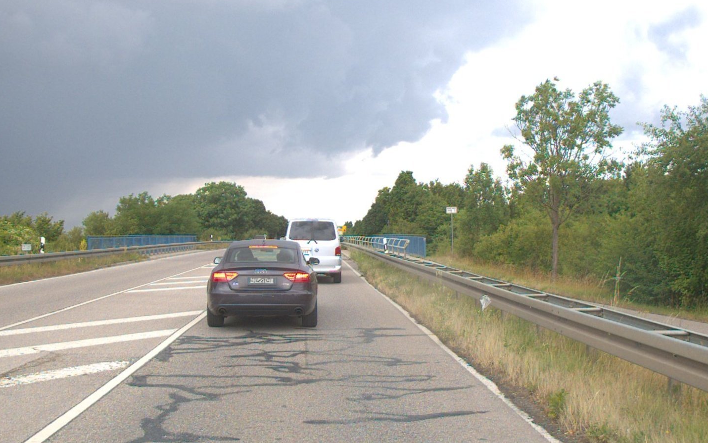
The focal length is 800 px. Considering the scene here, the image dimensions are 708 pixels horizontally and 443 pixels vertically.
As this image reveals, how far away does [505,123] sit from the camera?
27215mm

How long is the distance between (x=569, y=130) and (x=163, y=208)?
51.2m

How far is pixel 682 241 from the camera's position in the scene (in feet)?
58.3

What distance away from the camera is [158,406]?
721cm

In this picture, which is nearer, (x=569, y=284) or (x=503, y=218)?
(x=569, y=284)

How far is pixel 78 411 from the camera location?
22.4 ft

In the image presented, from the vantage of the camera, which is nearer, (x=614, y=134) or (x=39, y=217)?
(x=614, y=134)

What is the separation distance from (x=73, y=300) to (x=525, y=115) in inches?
614

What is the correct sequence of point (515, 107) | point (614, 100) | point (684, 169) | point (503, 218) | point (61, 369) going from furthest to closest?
point (503, 218)
point (515, 107)
point (614, 100)
point (684, 169)
point (61, 369)

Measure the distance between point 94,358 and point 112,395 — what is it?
2466mm

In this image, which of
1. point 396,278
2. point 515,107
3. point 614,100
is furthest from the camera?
point 515,107

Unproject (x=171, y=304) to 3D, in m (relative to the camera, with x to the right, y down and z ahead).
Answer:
(-3.99, 1.73, 17.36)

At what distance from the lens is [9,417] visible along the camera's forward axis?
6.57 meters

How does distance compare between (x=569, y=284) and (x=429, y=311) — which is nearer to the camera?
(x=429, y=311)

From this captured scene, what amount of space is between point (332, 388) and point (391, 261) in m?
20.2

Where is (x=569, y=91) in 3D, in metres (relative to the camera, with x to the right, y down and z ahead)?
(7.00, -4.02, 26.23)

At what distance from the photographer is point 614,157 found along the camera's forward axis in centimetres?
2607

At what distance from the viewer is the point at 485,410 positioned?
7.07 meters

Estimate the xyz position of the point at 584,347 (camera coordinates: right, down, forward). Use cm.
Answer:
(257, 134, 898)

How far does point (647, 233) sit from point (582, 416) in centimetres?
1468

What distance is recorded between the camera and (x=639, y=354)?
6.67 meters

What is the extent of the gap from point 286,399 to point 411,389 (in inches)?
50.5

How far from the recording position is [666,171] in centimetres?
1712
